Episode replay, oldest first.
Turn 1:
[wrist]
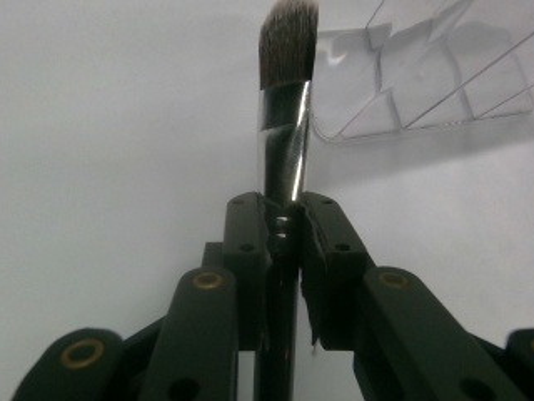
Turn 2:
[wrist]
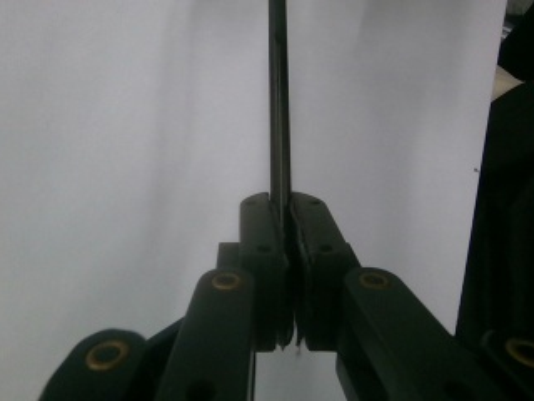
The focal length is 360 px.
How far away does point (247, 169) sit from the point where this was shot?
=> About 16 cm.
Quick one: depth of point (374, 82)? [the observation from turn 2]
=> About 19 cm.
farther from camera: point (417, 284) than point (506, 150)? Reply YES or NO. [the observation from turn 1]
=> NO.
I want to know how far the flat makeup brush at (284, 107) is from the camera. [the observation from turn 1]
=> About 8 cm.
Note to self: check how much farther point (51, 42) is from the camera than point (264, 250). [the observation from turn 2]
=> About 7 cm.
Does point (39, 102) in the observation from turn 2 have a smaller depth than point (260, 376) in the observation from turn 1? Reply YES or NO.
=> NO.
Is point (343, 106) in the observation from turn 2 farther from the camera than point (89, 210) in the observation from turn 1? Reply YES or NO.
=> YES.
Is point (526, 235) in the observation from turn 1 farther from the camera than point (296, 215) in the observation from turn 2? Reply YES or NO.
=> YES.
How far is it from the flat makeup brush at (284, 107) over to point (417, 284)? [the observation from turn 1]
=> About 5 cm.
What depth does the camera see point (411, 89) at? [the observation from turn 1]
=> About 18 cm.
